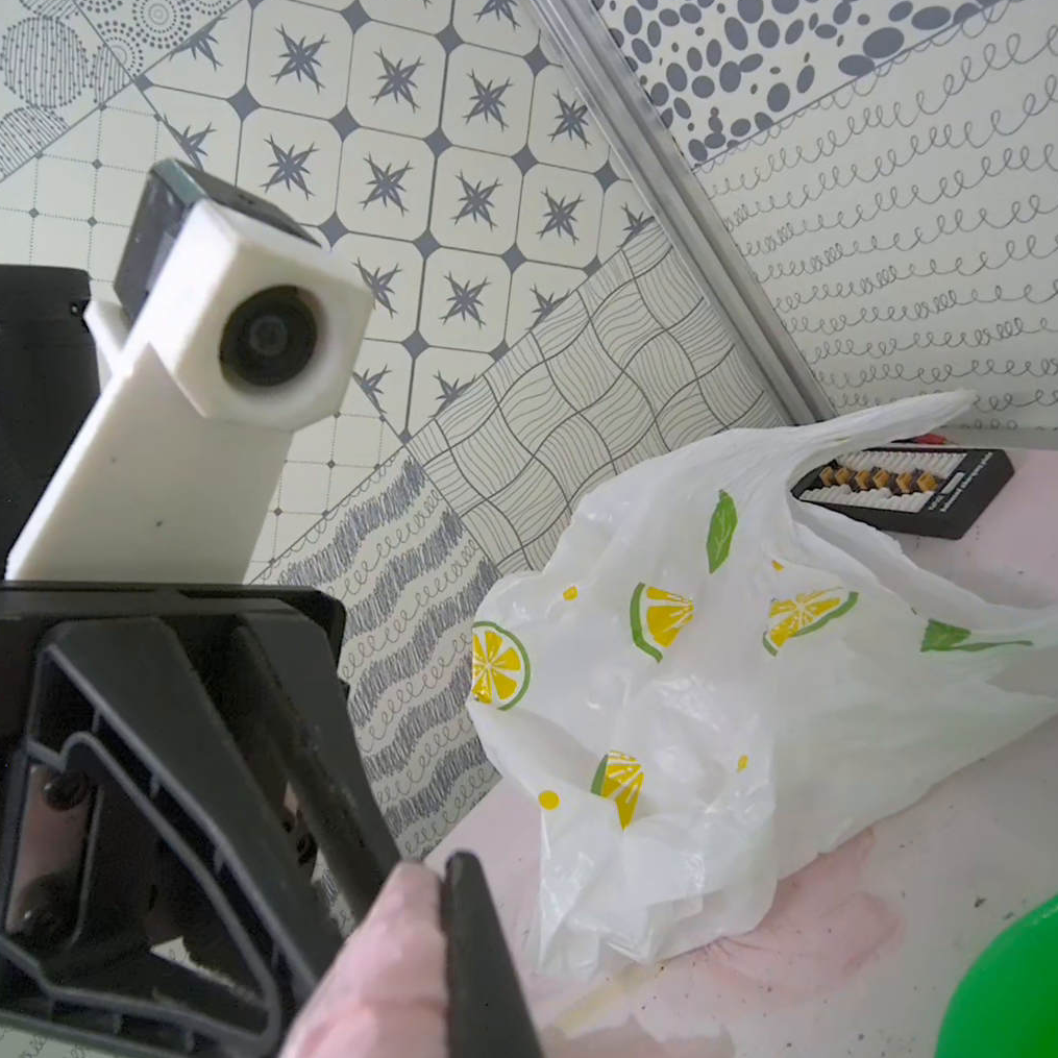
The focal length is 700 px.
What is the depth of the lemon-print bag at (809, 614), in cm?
44.4
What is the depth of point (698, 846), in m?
0.343
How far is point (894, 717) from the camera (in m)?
0.345
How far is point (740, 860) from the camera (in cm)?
33.5
